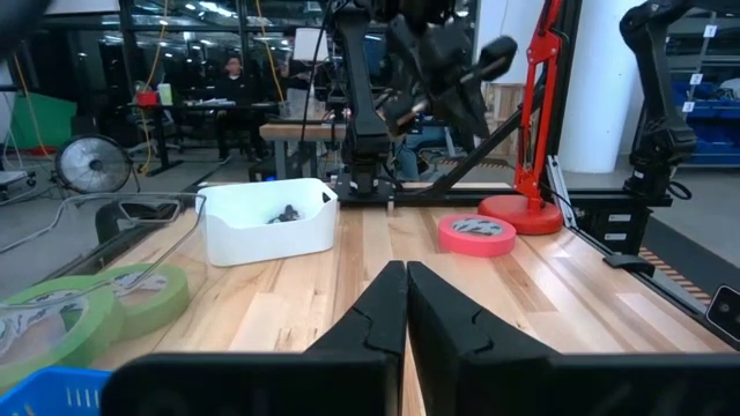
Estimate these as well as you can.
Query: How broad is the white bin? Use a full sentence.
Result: The white bin is approximately 179 millimetres in width.
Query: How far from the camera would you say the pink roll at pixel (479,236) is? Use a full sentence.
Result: The camera is separated from the pink roll at pixel (479,236) by 565 millimetres.
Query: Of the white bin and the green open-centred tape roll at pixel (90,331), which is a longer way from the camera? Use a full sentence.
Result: Of the white bin and the green open-centred tape roll at pixel (90,331), the one sitting further away is the white bin.
